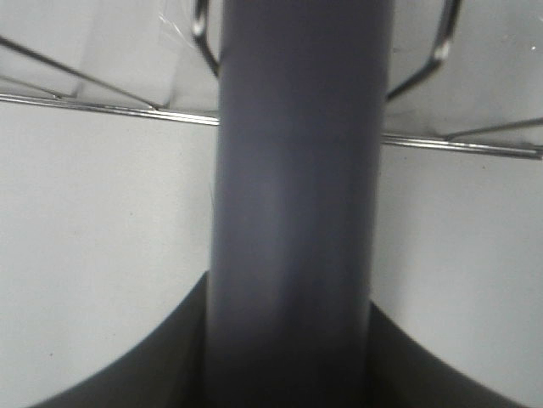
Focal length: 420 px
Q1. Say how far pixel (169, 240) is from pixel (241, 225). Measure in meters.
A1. 0.114

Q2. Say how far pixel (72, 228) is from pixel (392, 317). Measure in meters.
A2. 0.146

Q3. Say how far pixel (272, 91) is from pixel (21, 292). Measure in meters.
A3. 0.175

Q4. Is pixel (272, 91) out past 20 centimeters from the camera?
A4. No

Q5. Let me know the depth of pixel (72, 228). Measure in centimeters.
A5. 18.9

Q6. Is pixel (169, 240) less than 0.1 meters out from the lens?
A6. No

